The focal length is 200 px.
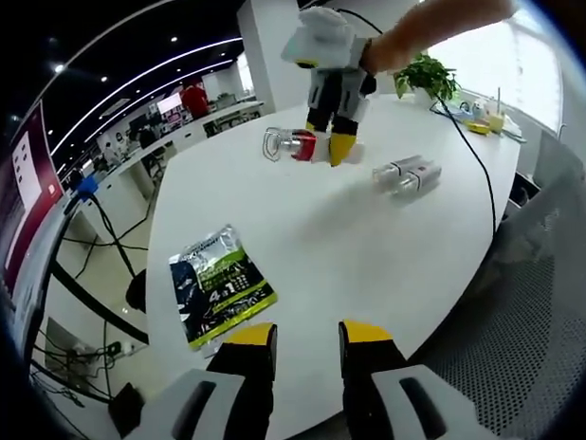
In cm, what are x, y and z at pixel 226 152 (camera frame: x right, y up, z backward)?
(-23.3, 23.6, -64.2)

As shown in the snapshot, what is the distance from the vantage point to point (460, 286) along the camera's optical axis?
151mm

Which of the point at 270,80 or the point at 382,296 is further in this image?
the point at 270,80

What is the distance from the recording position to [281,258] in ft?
0.786

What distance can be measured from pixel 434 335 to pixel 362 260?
11.6 centimetres

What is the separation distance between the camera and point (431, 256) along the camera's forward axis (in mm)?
190

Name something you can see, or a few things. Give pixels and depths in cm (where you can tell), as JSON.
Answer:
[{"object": "packet", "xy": [218, 286], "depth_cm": 22.0}, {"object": "potted plant", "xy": [427, 76]}]

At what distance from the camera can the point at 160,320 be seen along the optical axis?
19.8cm

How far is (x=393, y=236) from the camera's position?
0.744 feet

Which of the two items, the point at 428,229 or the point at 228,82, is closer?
the point at 428,229

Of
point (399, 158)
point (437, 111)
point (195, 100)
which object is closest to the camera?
point (399, 158)

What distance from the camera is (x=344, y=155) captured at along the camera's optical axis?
0.238 metres

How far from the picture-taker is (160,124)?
3792mm

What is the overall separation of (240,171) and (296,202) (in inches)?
8.79

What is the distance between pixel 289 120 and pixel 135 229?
2.481 metres

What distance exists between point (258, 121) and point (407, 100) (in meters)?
1.005

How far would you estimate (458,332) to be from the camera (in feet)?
0.385

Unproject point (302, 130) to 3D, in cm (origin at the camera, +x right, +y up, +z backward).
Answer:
(1.0, 11.1, -23.1)
